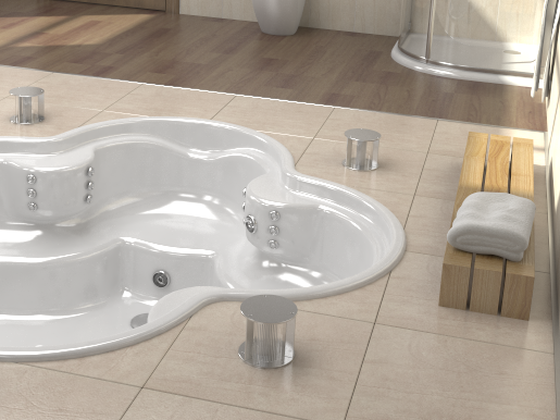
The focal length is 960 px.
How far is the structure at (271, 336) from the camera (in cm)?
252.7
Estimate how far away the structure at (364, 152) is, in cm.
393.5
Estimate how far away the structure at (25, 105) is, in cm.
426.9
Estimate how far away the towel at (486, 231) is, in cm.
298.8
